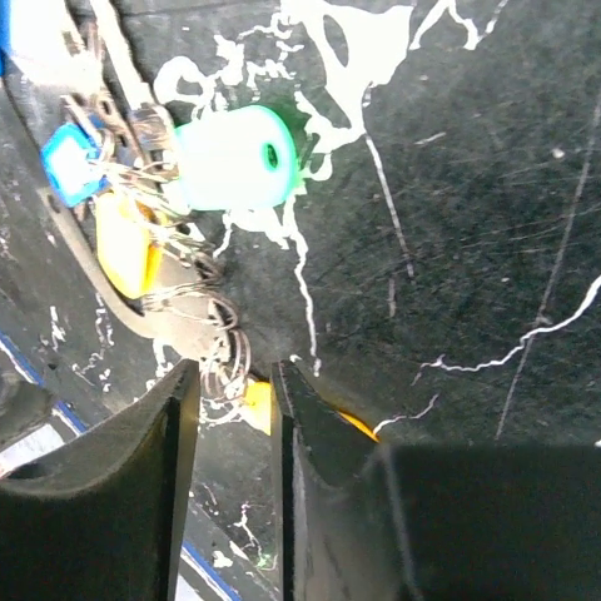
Operator: Is the gripper lined up with the yellow tag at (x=259, y=405) to within 0.02 metres? (yes/no)
Robot: No
Operator: If the hand keeps moving straight where it points, how far until the fingertips are level with the yellow tag at (x=259, y=405)?
Robot: 0.009 metres
Operator: How long is a straight line from the fingertips to the green tag at (x=236, y=157)?
Robot: 0.057 metres
